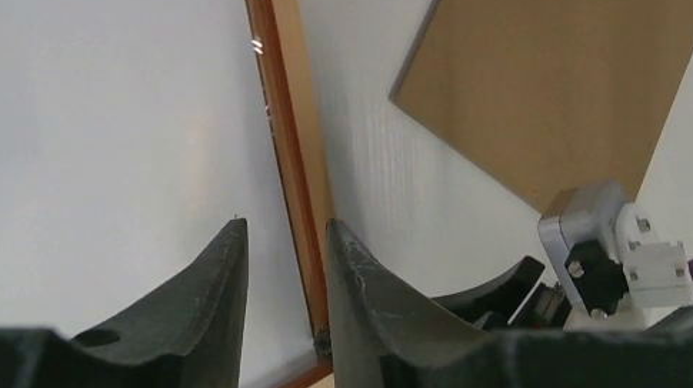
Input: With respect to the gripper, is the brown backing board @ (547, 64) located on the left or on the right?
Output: right
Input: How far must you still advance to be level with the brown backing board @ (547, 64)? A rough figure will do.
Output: 24 cm
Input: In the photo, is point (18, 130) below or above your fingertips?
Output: above
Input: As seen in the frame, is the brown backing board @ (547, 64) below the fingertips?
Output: no
